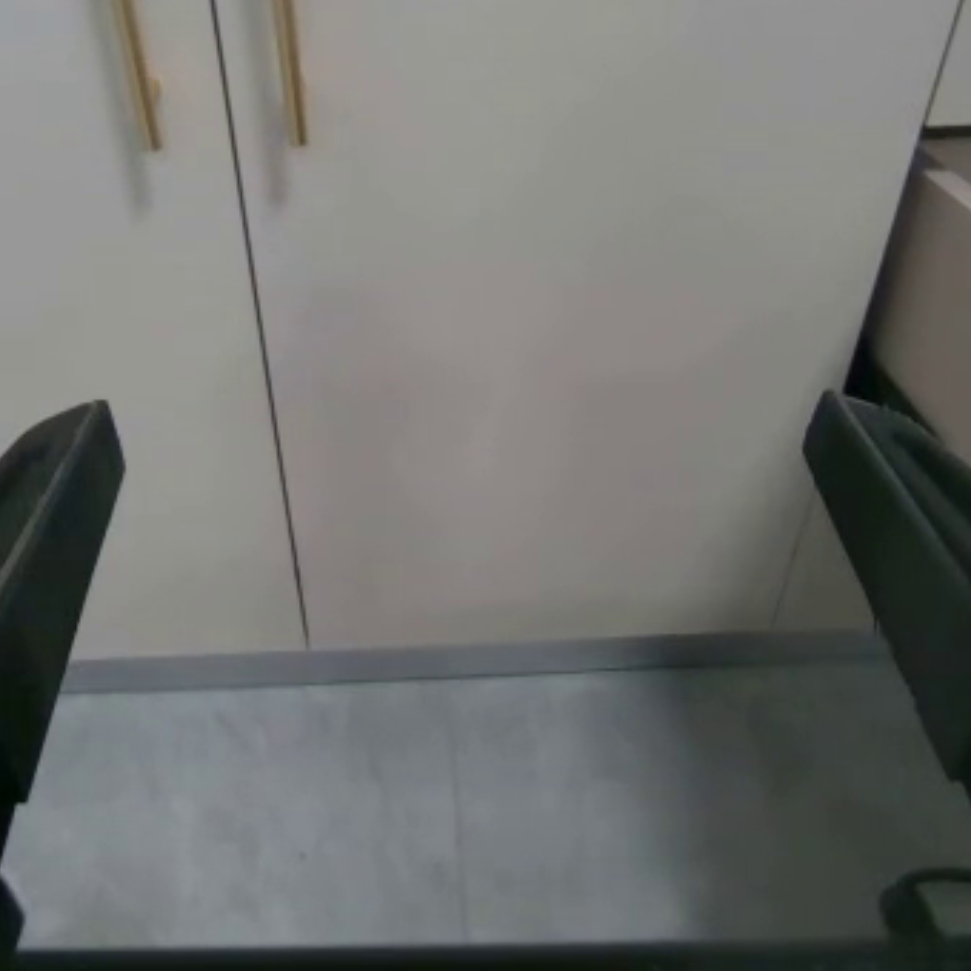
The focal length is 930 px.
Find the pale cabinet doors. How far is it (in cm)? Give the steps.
Location: (572, 287)
Opposite edges: (261, 295), (866, 295)
Size in the image = 866 - 261 = 605 px
True size ≈ 41.1 cm
Distance = focal length * true size / size in the image = 930 * 41.1 / 605 = 63.2 cm
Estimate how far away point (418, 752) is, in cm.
89.0
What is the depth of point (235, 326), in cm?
62.5
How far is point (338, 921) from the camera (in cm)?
76.2
